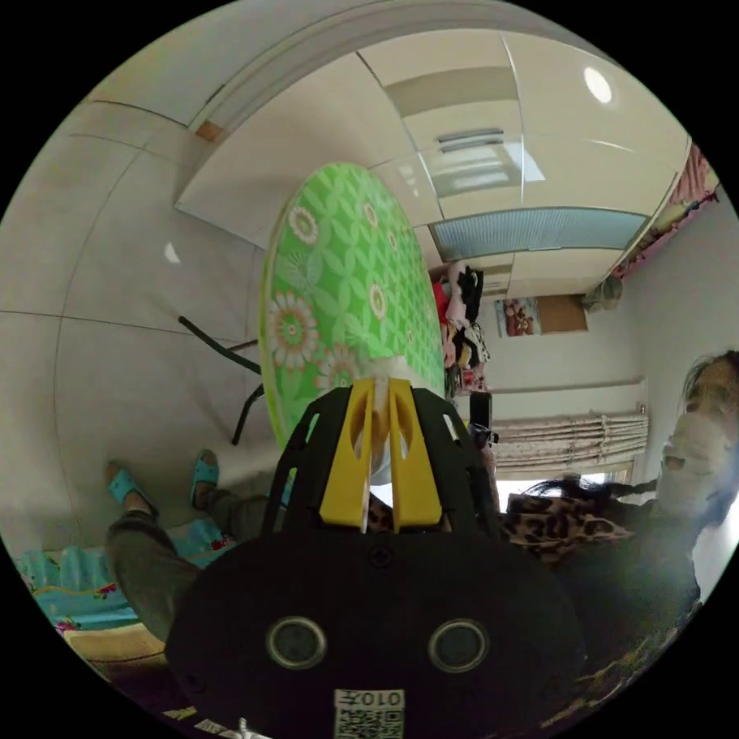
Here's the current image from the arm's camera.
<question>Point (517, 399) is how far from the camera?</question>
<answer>85.1 inches.</answer>
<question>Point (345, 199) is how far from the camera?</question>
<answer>14.3 inches.</answer>
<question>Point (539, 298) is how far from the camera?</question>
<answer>83.8 inches.</answer>
